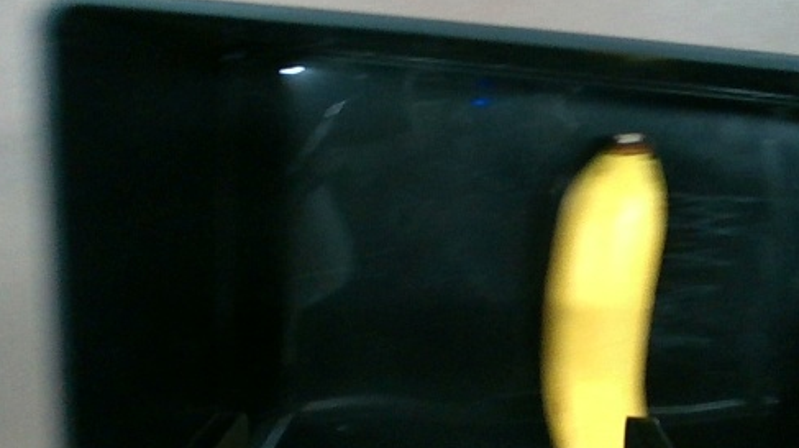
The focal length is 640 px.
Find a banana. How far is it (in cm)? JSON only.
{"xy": [611, 227], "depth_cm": 23.2}
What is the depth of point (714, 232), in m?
0.265
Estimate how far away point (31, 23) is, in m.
0.261
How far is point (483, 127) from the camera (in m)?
0.260
